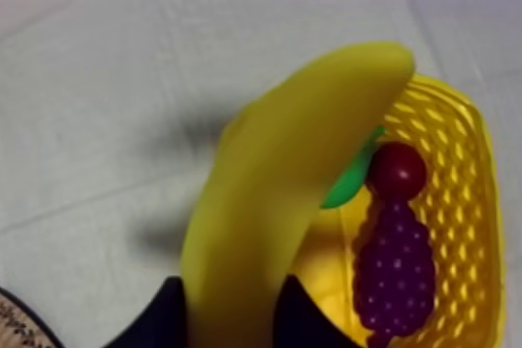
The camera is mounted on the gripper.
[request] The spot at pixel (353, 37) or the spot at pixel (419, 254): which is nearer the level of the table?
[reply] the spot at pixel (353, 37)
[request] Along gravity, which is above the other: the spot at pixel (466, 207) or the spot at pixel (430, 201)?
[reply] the spot at pixel (466, 207)
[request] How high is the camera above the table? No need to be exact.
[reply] 335 mm
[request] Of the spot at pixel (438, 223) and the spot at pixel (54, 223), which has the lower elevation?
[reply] the spot at pixel (54, 223)
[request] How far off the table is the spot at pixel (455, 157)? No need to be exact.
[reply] 60 mm
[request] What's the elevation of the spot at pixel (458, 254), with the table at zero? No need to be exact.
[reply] 50 mm
